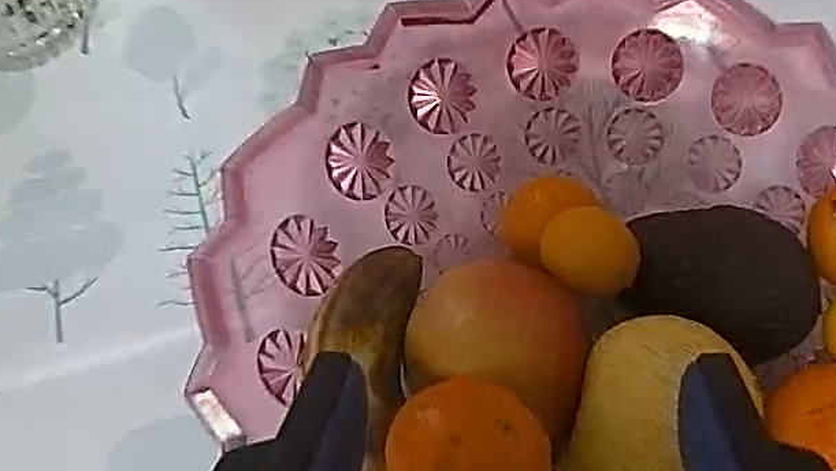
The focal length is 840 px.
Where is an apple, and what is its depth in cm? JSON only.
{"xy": [500, 340], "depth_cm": 24.9}
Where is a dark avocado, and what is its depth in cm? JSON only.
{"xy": [723, 278], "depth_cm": 27.6}
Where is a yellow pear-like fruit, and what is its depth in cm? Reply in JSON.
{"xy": [641, 415], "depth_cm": 23.4}
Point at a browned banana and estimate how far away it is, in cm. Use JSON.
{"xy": [367, 319], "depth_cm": 26.2}
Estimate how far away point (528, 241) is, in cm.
30.0
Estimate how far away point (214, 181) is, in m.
0.357
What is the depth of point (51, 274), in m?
0.328
